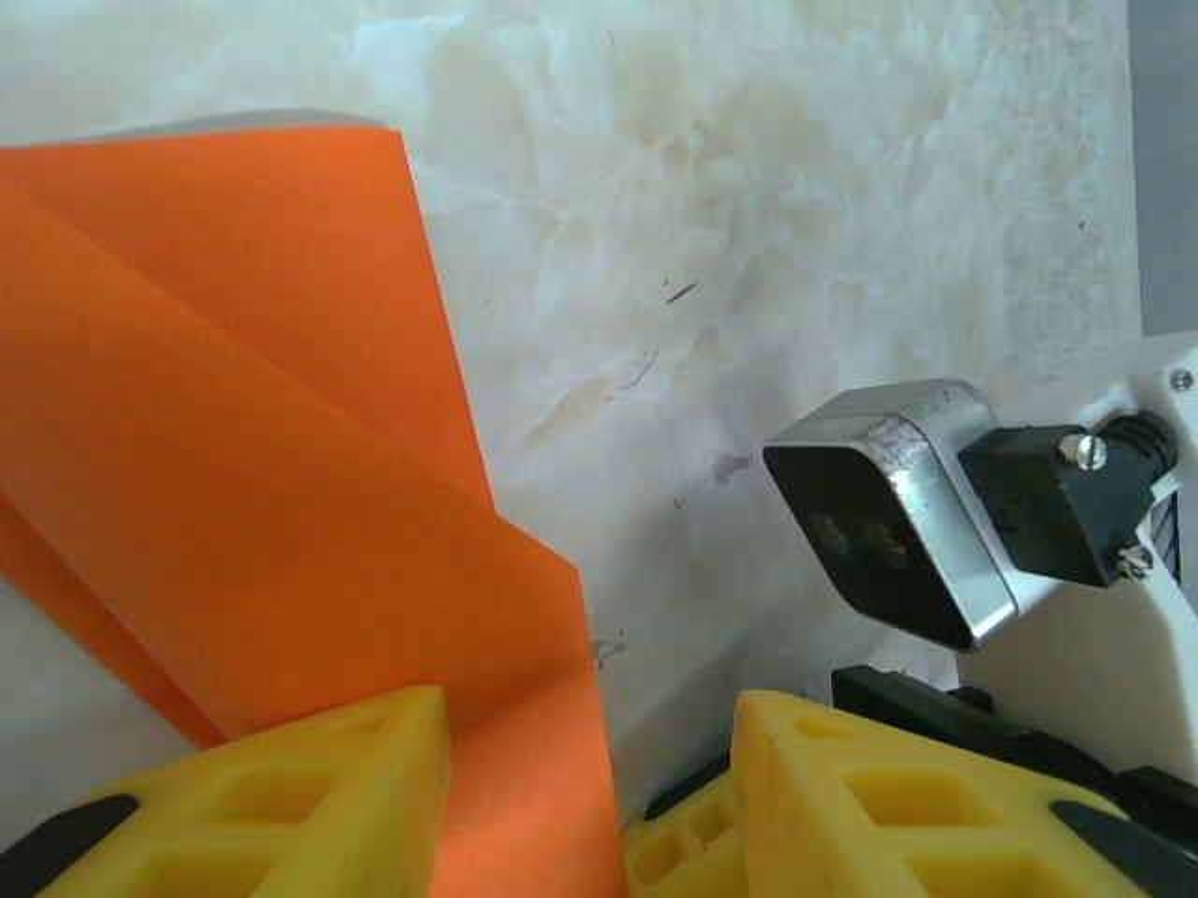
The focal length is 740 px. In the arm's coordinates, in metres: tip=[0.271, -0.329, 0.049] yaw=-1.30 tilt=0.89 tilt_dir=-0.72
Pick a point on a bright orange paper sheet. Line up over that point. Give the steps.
Bright orange paper sheet: pixel (248, 509)
Where the gripper would land: (528, 699)
Gap right in the picture ≈ -0.036 m
Gap up in the picture ≈ 0.029 m
Picture right, in the arm's axes = (cos(yaw), sin(yaw)) = (cos(-1.30), sin(-1.30)) = (0.267, -0.964)
Picture up, in the arm's axes = (-sin(yaw), cos(yaw)) = (0.964, 0.267)
Move = gap right * picture right + gap up * picture up = -0.036 * (0.267, -0.964) + 0.029 * (0.964, 0.267) = (0.018, 0.042) m
New position = tip + move = (0.271, -0.329) + (0.018, 0.042) = (0.289, -0.287) m
Distance to move = sqrt(0.018^2 + 0.042^2) = 0.046 m
Lined up to begin with (within 0.02 m)? 0.046 >= 0.02, so no
